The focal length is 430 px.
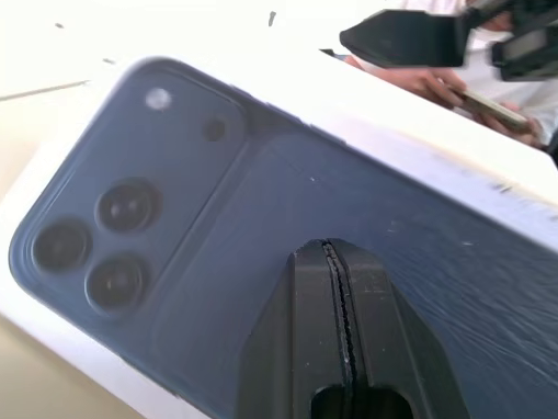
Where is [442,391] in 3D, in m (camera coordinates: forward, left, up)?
(0.060, -0.023, -0.026)

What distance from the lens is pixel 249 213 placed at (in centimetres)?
11.5

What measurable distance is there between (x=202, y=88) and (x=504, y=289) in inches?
3.87

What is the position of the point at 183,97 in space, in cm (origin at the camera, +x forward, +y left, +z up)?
(12.8, 2.8, 3.3)

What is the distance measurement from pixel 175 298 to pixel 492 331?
0.253ft

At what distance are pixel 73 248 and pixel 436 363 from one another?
3.82 inches

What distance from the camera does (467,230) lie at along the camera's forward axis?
107 millimetres

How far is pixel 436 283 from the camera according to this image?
104mm

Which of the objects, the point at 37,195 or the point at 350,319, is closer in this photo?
the point at 350,319

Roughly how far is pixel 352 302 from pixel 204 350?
0.163 feet

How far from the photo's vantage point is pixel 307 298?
70mm

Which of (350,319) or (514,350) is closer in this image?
(350,319)

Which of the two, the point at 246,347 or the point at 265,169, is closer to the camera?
the point at 246,347

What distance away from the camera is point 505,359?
3.86 inches

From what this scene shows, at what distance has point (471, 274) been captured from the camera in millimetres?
105

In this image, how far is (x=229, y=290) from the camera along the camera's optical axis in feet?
0.358

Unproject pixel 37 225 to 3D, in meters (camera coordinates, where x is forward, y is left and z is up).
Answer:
(0.123, 0.069, -0.005)

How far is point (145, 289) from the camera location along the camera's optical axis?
0.364ft

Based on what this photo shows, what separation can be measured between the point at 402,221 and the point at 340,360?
2.27 inches

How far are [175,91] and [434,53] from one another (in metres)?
0.130

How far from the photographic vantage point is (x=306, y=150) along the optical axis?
0.118 metres
